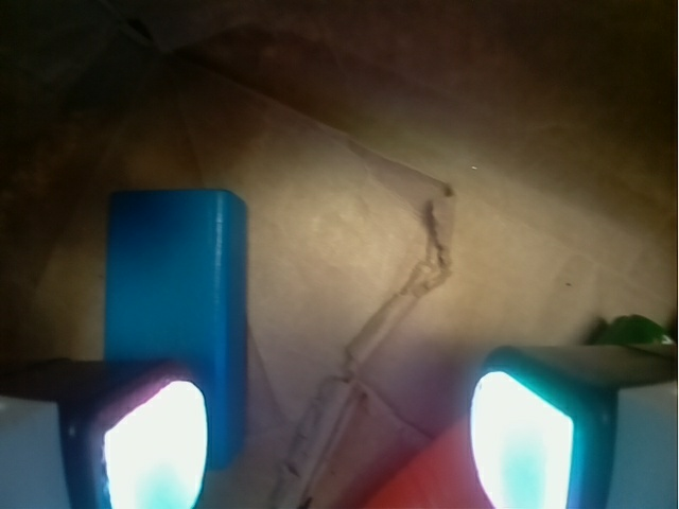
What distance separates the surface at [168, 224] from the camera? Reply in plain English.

The picture puts the surface at [168, 224] at a depth of 9.7cm.

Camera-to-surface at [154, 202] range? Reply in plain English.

From the lens, the surface at [154, 202] is about 9.7cm away.

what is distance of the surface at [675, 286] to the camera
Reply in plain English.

From the viewpoint of this photo, the surface at [675, 286] is 9.8cm away.

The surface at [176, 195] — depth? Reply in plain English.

The range from the camera to the surface at [176, 195] is 9.7cm.

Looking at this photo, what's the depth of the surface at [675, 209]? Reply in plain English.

The surface at [675, 209] lies at roughly 10.1cm from the camera.

